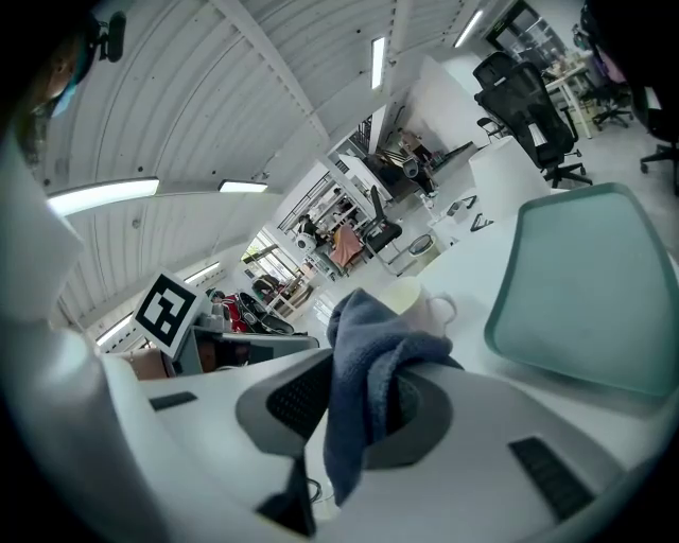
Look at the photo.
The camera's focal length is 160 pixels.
Compare point 362,130 with point 312,163: which one is closer to the camera?
Point 312,163
I want to know how far point 266,234 is from the camera. No need to be exact.
4.3 m
Roughly how far is point 292,129 from point 312,163 in the actual scene? No need to be exact.
1.5 m
